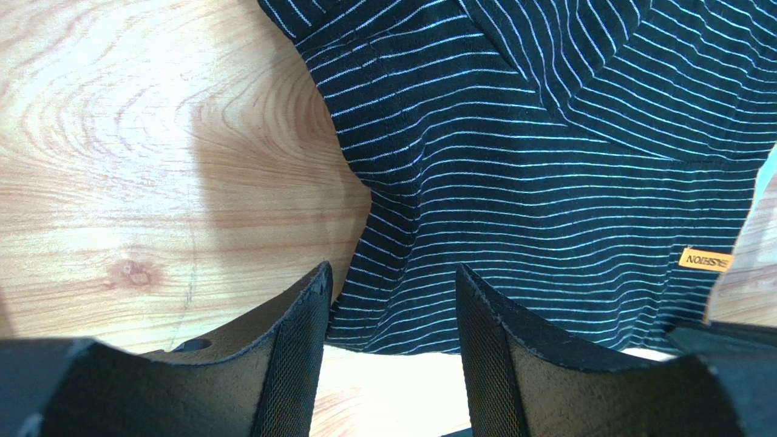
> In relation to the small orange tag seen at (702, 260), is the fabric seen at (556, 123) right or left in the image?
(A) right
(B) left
(B) left
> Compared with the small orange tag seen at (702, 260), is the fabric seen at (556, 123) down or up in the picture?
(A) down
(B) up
(B) up
